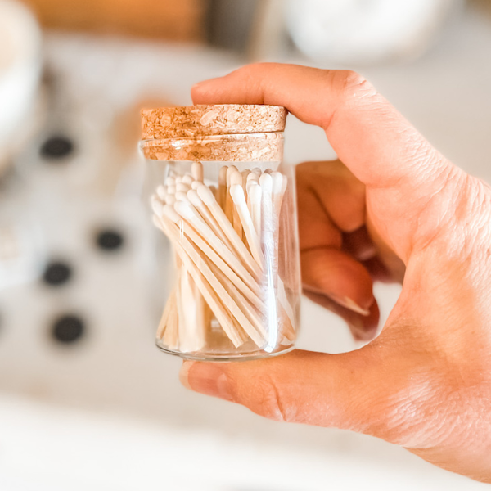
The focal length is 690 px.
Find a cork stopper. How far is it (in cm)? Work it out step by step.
Location: (213, 133)
Opposite edges: (143, 133), (284, 128)
Size in the image = √((284 − 143)² + (133 − 128)²) = 141 px
Actual size ≈ 4.3 cm
Distance from the camera = focal length × actual size / size in the image = 690 × 4.3 / 141 = 21.0 cm
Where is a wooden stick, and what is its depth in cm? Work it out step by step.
Location: (210, 288)
Opposite edges: (168, 222), (243, 342)
Size in the image = √((243 − 168)² + (342 − 222)²) = 142 px
Actual size ≈ 4.4 cm
Distance from the camera = focal length × actual size / size in the image = 690 × 4.4 / 142 = 21.4 cm
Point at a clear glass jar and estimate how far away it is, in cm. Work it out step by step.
Location: (223, 230)
Opposite edges: (211, 107), (240, 358)
Size in the image = √((240 − 211)² + (358 − 107)²) = 253 px
Actual size ≈ 8.0 cm
Distance from the camera = focal length × actual size / size in the image = 690 × 8.0 / 253 = 21.8 cm
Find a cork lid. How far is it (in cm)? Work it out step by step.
Location: (212, 120)
Opposite edges: (141, 123), (286, 117)
Size in the image = √((286 − 141)² + (123 − 117)²) = 145 px
Actual size ≈ 4.4 cm
Distance from the camera = focal length × actual size / size in the image = 690 × 4.4 / 145 = 20.9 cm
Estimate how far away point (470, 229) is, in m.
0.22
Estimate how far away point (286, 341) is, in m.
0.23
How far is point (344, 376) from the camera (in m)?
0.22
